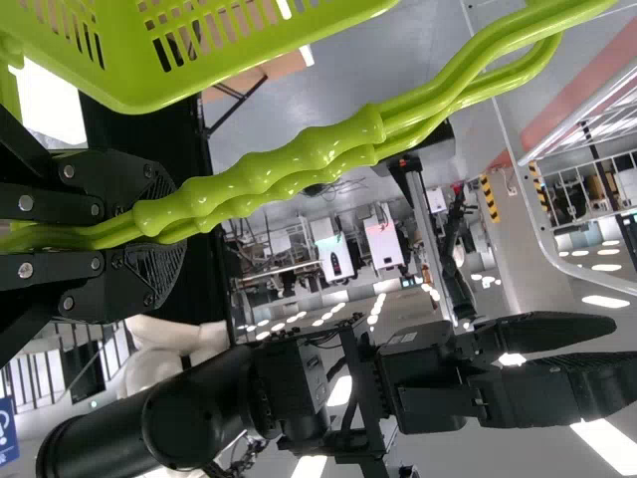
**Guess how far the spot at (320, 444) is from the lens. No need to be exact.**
12 inches

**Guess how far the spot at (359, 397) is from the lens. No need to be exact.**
11 inches

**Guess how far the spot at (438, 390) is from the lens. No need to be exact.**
10 inches

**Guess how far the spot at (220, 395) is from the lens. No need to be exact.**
12 inches

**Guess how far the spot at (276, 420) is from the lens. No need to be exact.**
12 inches

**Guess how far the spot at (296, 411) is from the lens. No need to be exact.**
12 inches

